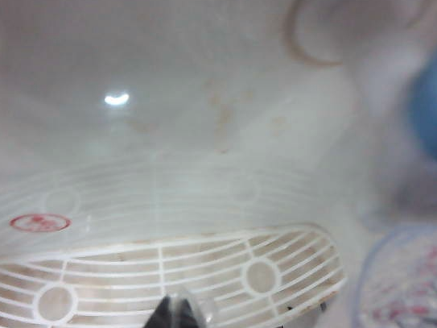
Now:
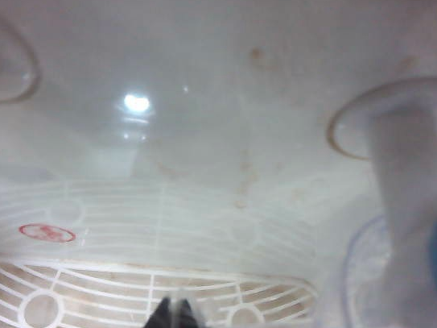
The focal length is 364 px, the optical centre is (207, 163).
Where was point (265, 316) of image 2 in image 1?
[280, 265]
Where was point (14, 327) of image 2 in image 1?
[31, 324]
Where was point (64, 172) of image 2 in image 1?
[30, 145]
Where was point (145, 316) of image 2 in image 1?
[160, 288]
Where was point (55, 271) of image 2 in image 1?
[62, 262]
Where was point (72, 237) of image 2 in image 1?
[67, 222]
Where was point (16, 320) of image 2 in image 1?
[32, 317]
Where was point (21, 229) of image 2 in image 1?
[11, 223]
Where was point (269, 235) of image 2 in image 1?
[262, 179]
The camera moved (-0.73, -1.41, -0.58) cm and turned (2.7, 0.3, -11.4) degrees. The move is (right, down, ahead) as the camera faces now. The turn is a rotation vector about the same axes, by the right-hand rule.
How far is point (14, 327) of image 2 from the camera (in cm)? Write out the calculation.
In image 1: (31, 324)
Lens distortion: small
With the camera's turn undone = (31, 324) rotated by (-2.7, -0.3, 11.4) degrees = (-6, 306)
Disparity in y = 306 - 327 = -21 px
Pixels from centre = 306 - 163 = 143 px
Depth = (focal length * move down - pixels from centre * move ahead) / disparity = (364 * (-1.41) - 143 * (-0.58)) / (-21) = (-513.24 - (-82.94)) / (-21) = -430.3 / (-21) = 20.5 cm
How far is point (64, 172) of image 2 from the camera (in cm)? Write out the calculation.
In image 1: (30, 145)
Lens distortion: small
With the camera's turn undone = (30, 145) rotated by (-2.7, -0.3, 11.4) degrees = (34, 127)
Disparity in y = 127 - 172 = -45 px
Pixels from centre = 127 - 163 = -36 px
Depth = (focal length * move down - pixels from centre * move ahead) / disparity = (364 * (-1.41) - (-36) * (-0.58)) / (-45) = (-513.24 - 20.88) / (-45) = -534.12 / (-45) = 11.9 cm
